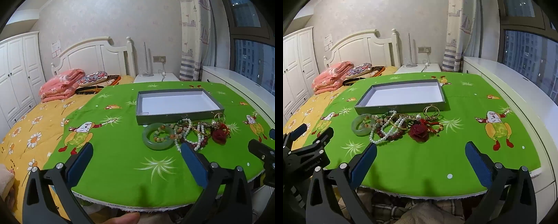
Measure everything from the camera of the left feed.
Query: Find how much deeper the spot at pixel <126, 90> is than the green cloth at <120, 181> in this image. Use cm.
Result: About 36.5 cm
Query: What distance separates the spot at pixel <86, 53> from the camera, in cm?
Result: About 127.6 cm
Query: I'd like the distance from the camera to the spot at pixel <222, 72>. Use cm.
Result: About 58.3 cm
